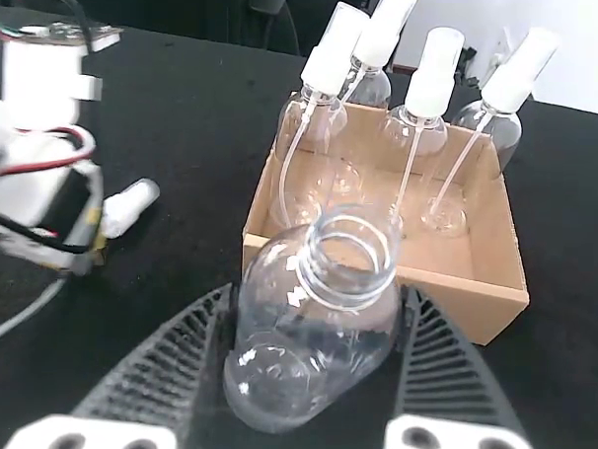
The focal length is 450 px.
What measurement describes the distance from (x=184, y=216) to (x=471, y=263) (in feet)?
0.636

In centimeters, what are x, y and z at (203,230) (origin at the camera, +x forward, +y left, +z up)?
(29.5, 6.3, -0.4)

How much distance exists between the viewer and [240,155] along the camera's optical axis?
34.1 cm

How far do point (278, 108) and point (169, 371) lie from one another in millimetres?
312

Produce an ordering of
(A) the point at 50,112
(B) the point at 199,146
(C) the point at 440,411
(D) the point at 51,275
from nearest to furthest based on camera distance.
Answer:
(C) the point at 440,411 < (A) the point at 50,112 < (D) the point at 51,275 < (B) the point at 199,146

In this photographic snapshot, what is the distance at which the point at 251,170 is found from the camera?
0.332m

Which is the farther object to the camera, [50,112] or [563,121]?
[563,121]

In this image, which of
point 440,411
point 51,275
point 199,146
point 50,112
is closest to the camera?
point 440,411

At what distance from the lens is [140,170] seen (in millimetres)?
325

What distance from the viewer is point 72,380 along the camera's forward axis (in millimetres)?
232

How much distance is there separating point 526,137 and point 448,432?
1.238 feet

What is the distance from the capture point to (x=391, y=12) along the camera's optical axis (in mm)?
283

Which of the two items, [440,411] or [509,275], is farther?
[509,275]

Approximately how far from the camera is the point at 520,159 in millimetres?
376

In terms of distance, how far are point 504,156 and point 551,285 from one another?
0.090 m

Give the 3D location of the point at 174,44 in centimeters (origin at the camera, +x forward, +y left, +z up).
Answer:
(42.4, 11.9, 17.1)

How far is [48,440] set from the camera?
7.3 centimetres

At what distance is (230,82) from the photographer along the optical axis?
0.394m

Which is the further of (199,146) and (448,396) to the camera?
(199,146)

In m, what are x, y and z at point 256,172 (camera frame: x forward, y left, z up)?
(0.331, 0.032, 0.039)

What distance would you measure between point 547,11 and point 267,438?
1.319 meters

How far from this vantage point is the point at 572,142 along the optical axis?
0.395 meters

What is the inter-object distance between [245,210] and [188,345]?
208 millimetres
